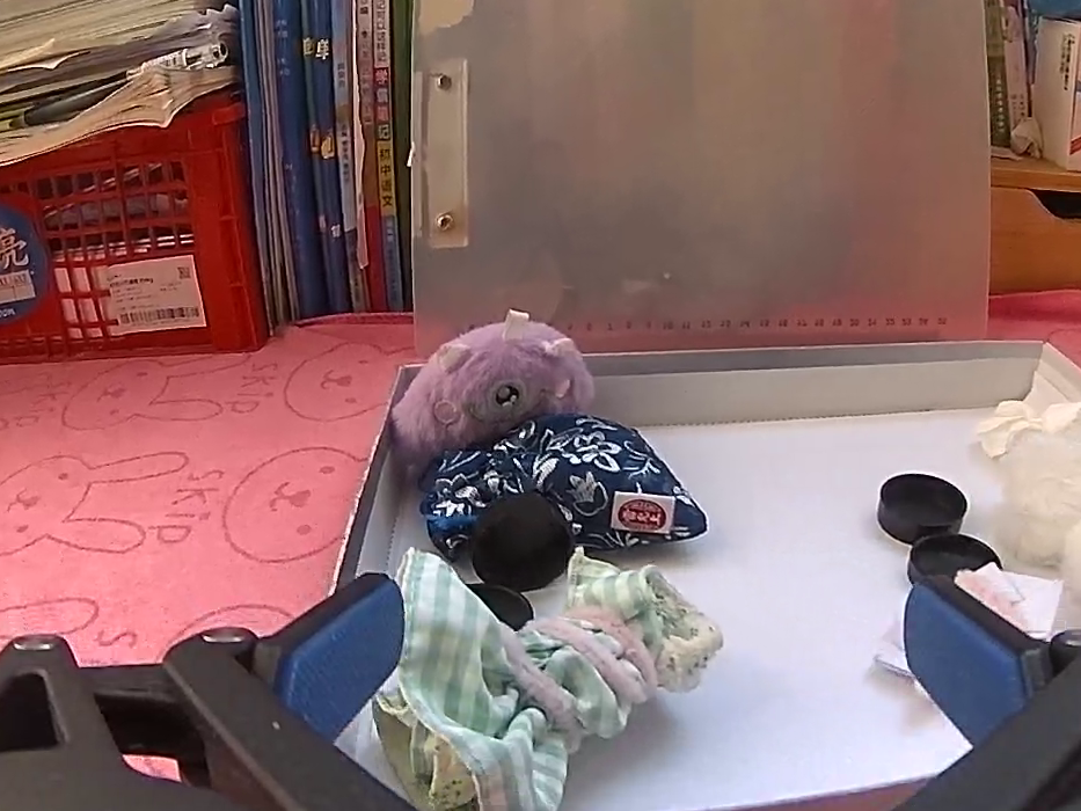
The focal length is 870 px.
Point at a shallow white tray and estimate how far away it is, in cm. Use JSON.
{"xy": [782, 444], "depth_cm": 35.8}
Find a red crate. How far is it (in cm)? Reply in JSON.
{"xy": [138, 219], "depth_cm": 40.8}
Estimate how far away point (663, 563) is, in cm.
29.0
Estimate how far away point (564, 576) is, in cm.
24.7
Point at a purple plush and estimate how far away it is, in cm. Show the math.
Position in the image: (498, 375)
Opposite edges: (390, 418), (579, 350)
Size in pixels = sqrt((579 - 390)^2 + (418 - 350)^2) = 201 px
Physical size: about 7.5 cm
Distance = focal length * physical size / size in pixels = 870 * 7.5 / 201 = 32.5 cm
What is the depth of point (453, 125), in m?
0.425
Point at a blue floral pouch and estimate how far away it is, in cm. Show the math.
Position in the image: (596, 469)
Opposite edges: (423, 490), (676, 478)
Size in pixels = sqrt((676 - 423)^2 + (490 - 478)^2) = 253 px
Physical size: about 8.6 cm
Distance = focal length * physical size / size in pixels = 870 * 8.6 / 253 = 29.6 cm
